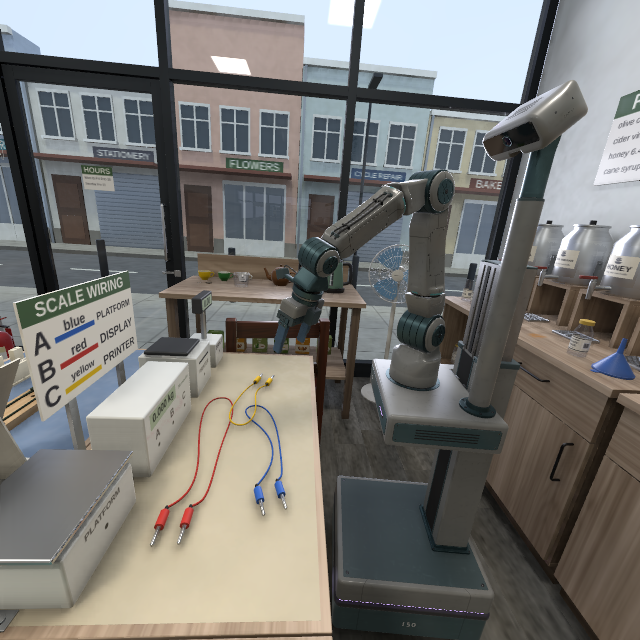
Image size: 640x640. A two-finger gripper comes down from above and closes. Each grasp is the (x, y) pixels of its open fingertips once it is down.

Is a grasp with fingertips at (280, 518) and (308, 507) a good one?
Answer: No

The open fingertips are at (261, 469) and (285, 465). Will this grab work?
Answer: No

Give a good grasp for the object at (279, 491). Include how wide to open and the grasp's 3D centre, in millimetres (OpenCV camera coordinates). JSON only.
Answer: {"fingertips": [[268, 487], [288, 485]], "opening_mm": 38, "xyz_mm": [-79, 318, 589]}

